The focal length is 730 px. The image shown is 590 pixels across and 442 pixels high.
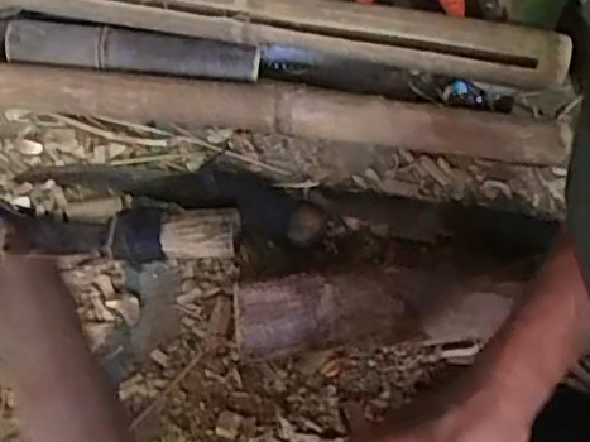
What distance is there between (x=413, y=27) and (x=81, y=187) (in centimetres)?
34.3

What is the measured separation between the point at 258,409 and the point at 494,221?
27.7cm

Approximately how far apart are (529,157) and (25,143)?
1.599 ft

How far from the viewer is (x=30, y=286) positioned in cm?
38.0

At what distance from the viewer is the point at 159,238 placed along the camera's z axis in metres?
0.62

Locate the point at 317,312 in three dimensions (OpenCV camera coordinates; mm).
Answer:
(17, 70, 559)

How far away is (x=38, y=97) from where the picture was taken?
716 millimetres

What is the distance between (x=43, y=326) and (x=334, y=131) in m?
0.41

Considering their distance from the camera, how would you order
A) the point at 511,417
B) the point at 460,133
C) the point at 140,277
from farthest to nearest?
the point at 460,133, the point at 140,277, the point at 511,417

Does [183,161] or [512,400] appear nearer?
[512,400]

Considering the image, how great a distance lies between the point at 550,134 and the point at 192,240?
13.41 inches

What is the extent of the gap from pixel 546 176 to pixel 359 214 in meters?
0.18

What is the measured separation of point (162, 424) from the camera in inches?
22.20

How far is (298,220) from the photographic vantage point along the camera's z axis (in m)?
0.64

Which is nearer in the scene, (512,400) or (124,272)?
(512,400)

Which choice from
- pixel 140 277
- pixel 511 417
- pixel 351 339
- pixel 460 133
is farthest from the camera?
pixel 460 133

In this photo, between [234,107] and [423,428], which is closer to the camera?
[423,428]

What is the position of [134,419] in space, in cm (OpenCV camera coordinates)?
(-12.6, 15.6, 56.2)

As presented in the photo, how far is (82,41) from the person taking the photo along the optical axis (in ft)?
2.40

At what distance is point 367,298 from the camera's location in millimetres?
564

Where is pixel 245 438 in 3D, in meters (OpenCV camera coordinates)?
(-0.038, 0.169, 0.561)

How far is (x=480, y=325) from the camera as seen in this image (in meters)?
0.58

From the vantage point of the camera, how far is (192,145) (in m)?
0.72
